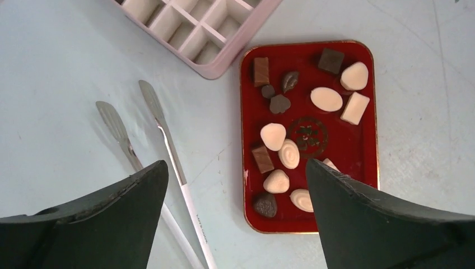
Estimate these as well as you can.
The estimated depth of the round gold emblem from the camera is 31.8 cm.
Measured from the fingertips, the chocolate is 17.0 cm away.
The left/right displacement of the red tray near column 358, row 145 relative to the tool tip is 15.9 cm right.
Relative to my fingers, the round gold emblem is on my right.
